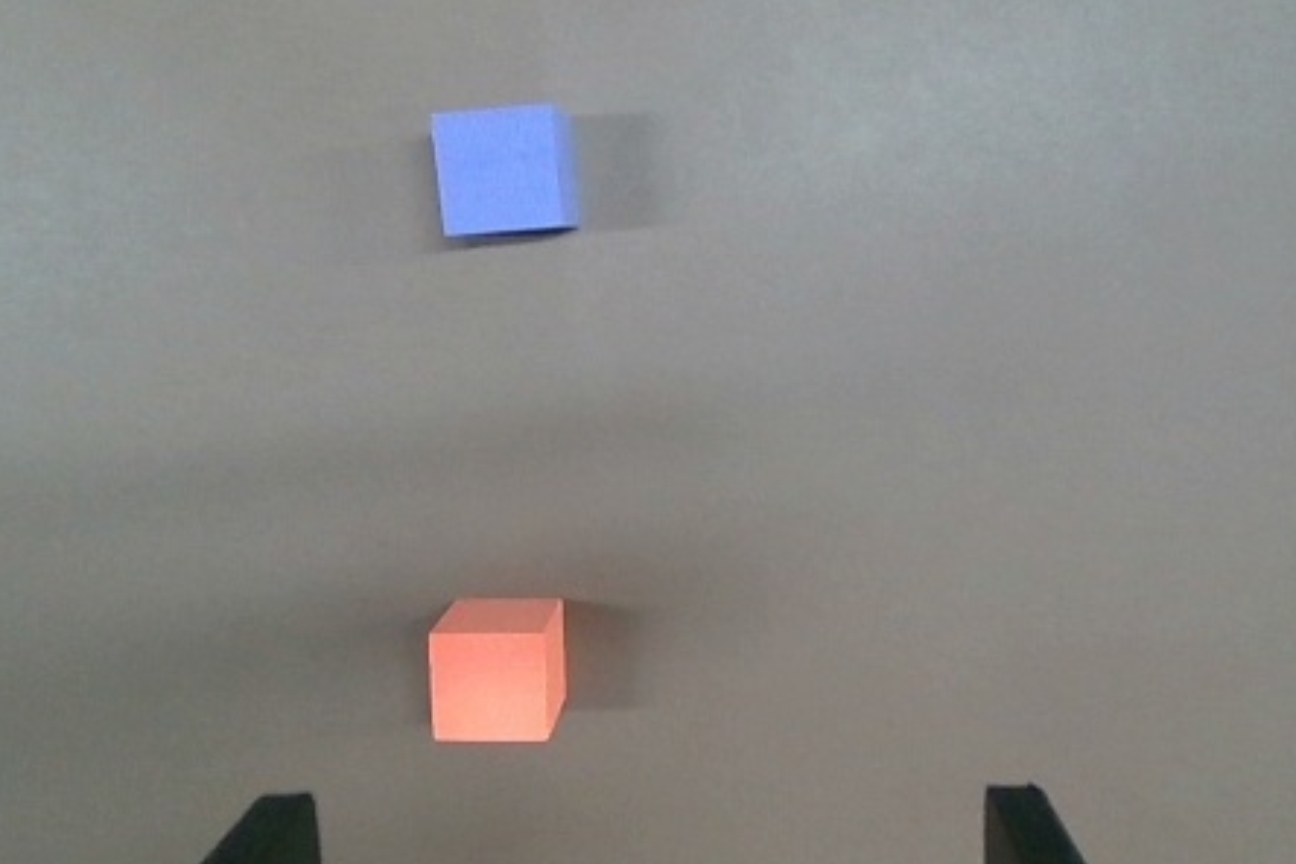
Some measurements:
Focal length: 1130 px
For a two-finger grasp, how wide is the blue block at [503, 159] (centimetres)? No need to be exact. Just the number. 7
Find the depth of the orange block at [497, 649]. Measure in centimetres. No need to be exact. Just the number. 59
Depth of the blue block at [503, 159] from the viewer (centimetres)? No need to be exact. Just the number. 55
